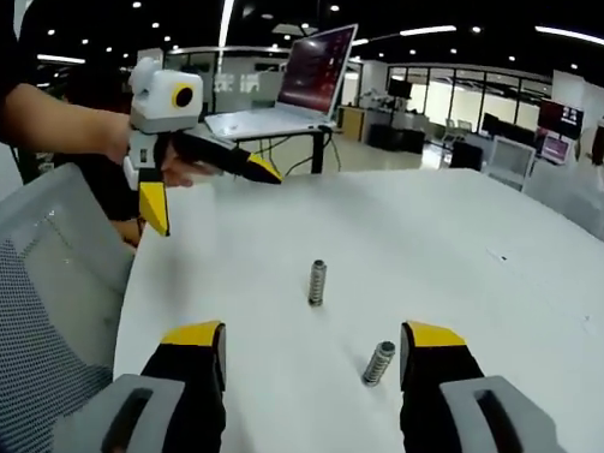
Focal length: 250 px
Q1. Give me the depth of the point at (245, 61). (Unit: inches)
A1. The distance between the lens and the point at (245, 61) is 184.8in.

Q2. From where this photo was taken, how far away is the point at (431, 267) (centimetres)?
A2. The camera is separated from the point at (431, 267) by 34.2cm.

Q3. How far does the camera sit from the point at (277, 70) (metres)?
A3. From the lens, the point at (277, 70) is about 4.944m away.

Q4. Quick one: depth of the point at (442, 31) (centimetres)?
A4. Measured from the camera, the point at (442, 31) is 340.5cm away.

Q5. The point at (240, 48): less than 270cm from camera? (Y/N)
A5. N

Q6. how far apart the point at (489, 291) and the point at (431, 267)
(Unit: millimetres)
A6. Taking depth into account, the point at (489, 291) and the point at (431, 267) are 101mm apart.

